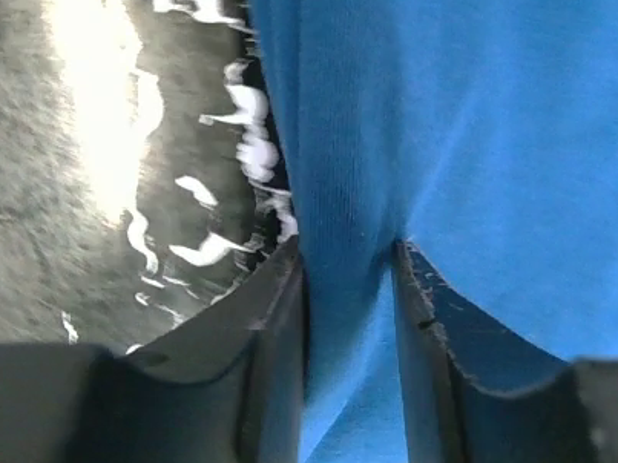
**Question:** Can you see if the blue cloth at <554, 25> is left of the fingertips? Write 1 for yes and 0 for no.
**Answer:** 0

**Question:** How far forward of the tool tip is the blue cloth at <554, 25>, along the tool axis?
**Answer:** I'd say 0.042 m.

